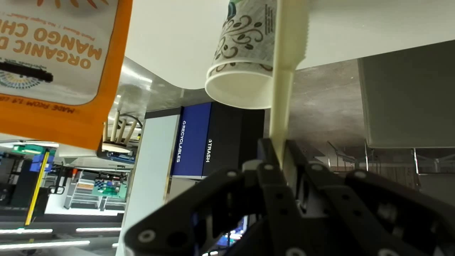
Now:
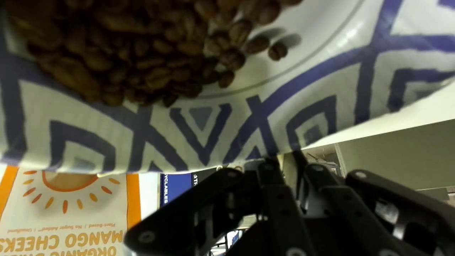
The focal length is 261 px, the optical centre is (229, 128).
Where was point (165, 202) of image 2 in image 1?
[178, 160]
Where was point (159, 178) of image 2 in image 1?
[175, 137]
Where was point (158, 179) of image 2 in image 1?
[174, 137]
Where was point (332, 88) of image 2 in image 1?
out of view
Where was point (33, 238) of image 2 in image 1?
[1, 21]
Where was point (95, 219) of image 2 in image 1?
[72, 23]
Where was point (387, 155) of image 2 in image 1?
[423, 104]
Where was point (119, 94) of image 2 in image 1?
out of view
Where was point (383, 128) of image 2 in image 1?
[430, 31]
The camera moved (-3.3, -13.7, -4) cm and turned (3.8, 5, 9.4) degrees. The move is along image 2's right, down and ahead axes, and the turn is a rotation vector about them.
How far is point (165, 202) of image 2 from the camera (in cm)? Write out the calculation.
Same point in image 1: (178, 160)
Lens distortion: small
Corrected for the turn = (178, 160) rotated by (-3.8, -5, -9.4) degrees = (161, 189)
Shift in y = 189 - 202 = -13 px
Pixels from centre = 189 - 128 = 61 px
Depth = (focal length × move down - pixels from centre × move ahead) / shift = (261 × (-13.7) - 61 × (-4)) / (-13) = (-3575.7 - (-244)) / (-13) = -3331.7 / (-13) = 256.3 cm
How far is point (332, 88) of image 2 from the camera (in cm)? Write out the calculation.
Same point in image 1: out of view, so can't triangulate
Estimated depth ≈ 11.7 cm
